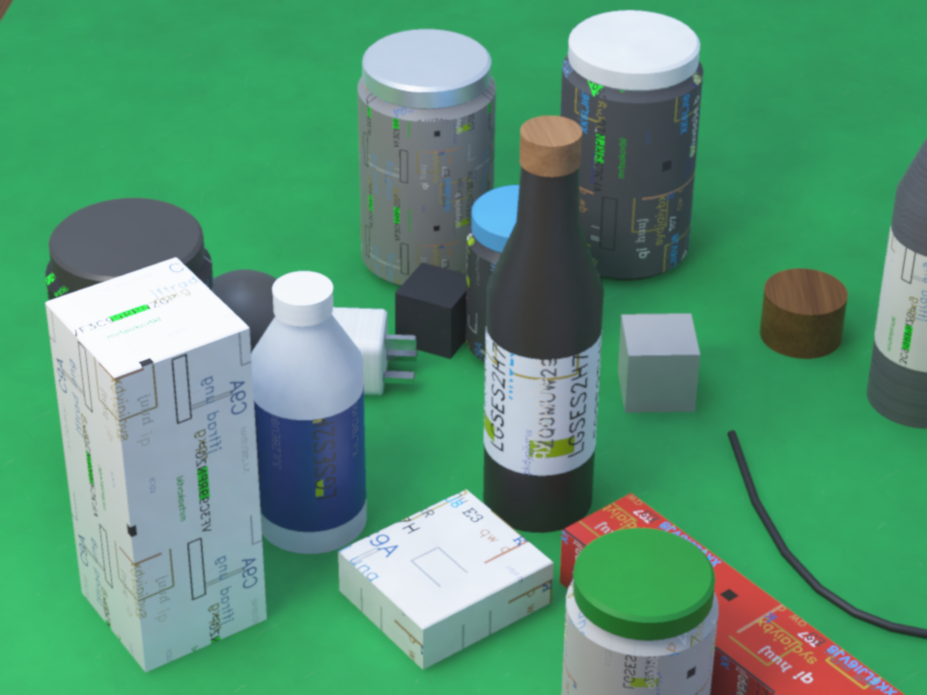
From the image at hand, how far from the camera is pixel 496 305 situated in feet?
3.584

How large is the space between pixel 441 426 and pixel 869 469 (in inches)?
9.53

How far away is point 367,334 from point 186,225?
0.509ft

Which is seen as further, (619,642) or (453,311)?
(453,311)

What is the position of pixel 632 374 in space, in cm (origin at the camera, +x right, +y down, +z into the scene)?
(9.7, 1.5, 123.3)

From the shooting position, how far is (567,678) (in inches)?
40.19

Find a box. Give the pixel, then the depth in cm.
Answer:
(160, 459), 100.7 cm

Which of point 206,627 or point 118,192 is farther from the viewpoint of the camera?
point 118,192

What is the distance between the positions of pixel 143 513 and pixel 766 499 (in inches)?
14.14

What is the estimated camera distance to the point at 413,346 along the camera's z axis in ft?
4.120

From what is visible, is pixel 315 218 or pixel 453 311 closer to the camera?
pixel 453 311

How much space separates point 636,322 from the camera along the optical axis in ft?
4.108

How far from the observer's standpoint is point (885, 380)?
1.236 meters

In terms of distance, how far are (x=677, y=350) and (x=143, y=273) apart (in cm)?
34.0

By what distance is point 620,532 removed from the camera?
101.7 cm

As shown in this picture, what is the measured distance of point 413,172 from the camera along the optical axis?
129.3 cm

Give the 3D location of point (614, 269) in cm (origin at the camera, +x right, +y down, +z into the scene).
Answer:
(9.4, -4.8, 134.9)

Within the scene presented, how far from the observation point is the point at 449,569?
43.11 inches
